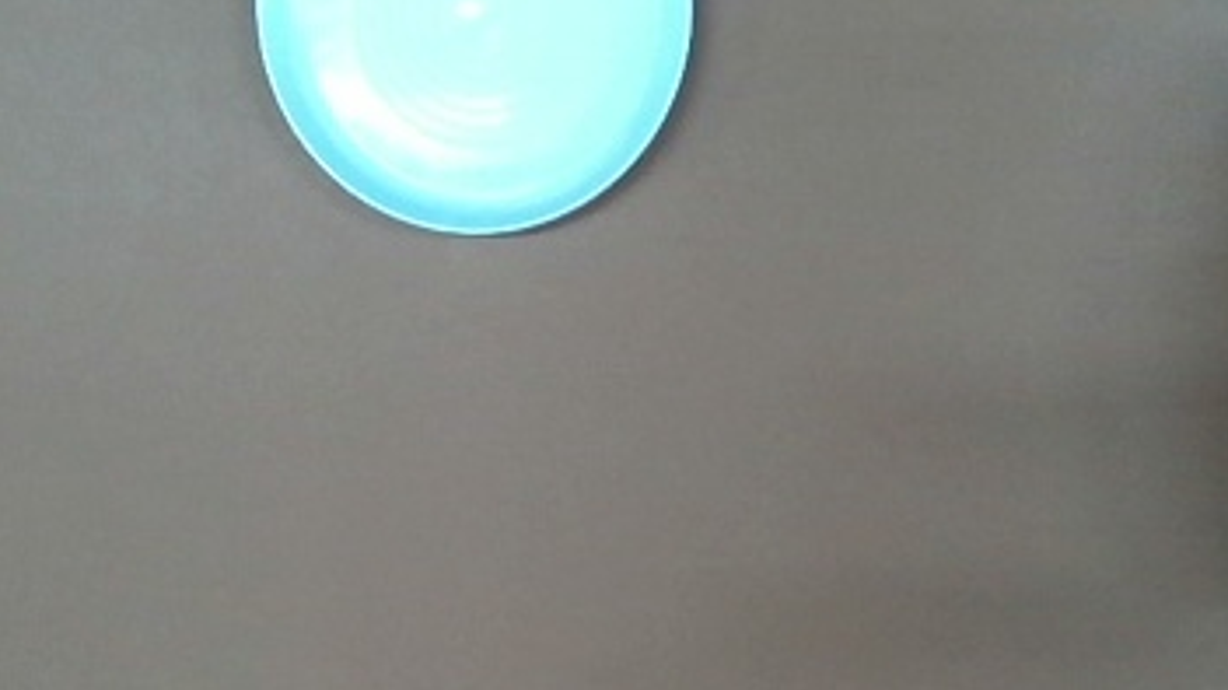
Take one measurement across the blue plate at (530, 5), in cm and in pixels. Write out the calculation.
True span: about 18.4 cm
Endpoints: (257, 5), (690, 5)
Span in the image = 690 - 257 = 433 px
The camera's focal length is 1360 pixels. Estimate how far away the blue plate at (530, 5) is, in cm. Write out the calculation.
Depth = focal length * true span / span in the image = 1360 * 18.4 / 433 = 57.8 cm
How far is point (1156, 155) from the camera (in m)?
0.59
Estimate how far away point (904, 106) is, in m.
0.59
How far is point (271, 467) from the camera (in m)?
0.63
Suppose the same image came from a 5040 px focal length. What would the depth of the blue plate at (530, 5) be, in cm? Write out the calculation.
Depth = focal length * true span / span in the image = 5040 * 18.4 / 433 = 214.2 cm
